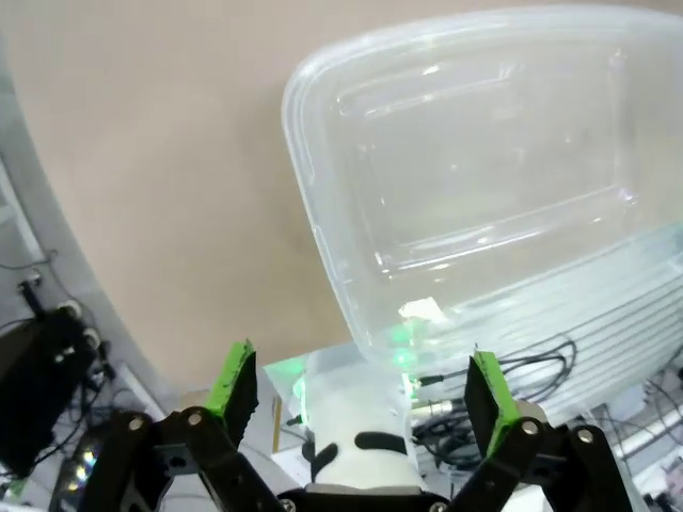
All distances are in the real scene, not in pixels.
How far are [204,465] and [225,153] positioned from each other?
252mm

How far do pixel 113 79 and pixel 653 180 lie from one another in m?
0.525

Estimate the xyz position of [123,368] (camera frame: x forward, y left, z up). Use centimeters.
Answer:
(146.3, 95.2, -46.7)

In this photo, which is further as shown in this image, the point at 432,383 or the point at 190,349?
the point at 432,383

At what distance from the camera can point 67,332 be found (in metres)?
1.260

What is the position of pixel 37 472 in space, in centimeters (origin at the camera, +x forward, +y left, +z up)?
(148.0, 174.8, -121.2)

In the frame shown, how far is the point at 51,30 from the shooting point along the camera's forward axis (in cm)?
22.6

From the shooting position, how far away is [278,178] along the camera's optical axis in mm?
300

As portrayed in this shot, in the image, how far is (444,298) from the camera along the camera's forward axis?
1.156ft

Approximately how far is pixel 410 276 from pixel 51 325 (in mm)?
1457

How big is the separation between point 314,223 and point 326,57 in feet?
0.436

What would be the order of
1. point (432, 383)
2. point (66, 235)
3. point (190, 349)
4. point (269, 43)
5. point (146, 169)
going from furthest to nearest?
point (66, 235) > point (432, 383) > point (190, 349) > point (146, 169) > point (269, 43)

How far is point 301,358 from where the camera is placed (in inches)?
20.49

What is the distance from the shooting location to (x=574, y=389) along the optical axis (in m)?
0.624

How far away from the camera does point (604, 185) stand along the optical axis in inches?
12.24

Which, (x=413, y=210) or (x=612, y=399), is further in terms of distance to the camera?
(x=612, y=399)

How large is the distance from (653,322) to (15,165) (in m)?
1.966

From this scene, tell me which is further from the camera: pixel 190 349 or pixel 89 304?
pixel 89 304

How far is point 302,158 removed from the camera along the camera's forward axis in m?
0.294

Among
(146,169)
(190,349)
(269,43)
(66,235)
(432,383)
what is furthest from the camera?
(66,235)

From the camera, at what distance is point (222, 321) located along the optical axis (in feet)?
1.154

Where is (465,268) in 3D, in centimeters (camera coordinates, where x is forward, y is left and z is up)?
(34.1, -11.3, -0.6)

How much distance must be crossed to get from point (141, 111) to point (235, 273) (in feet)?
0.530
